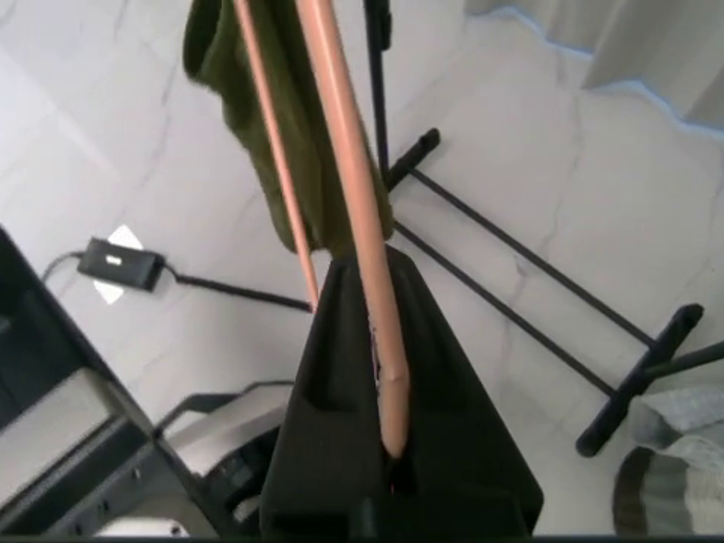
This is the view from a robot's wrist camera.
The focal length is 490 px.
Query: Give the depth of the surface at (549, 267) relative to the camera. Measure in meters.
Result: 1.159m
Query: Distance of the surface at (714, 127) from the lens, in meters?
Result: 1.248m
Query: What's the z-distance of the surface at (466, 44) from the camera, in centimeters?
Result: 142.5cm
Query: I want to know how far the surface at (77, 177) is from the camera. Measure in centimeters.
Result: 132.2cm
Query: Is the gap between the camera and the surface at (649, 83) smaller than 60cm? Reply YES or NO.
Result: NO
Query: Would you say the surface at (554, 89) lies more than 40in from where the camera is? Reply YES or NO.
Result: YES
